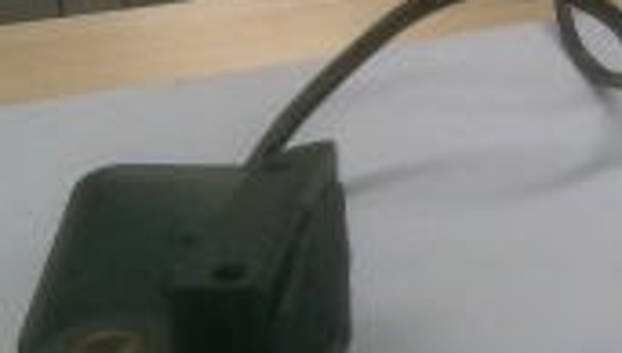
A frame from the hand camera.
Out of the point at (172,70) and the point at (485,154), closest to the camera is the point at (485,154).
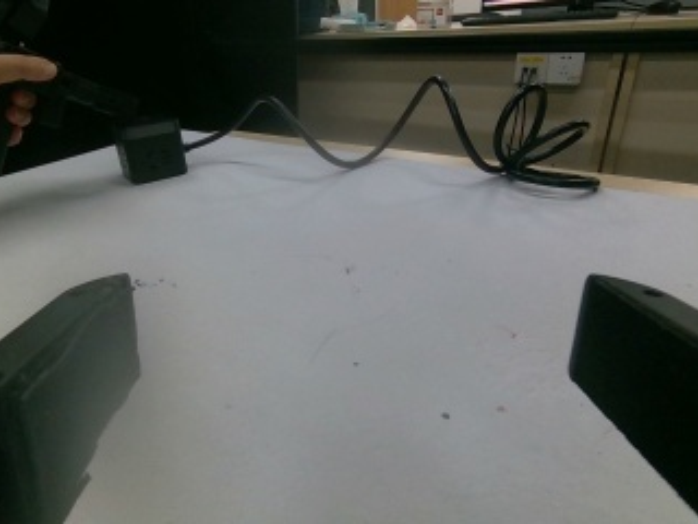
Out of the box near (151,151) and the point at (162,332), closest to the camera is the point at (162,332).
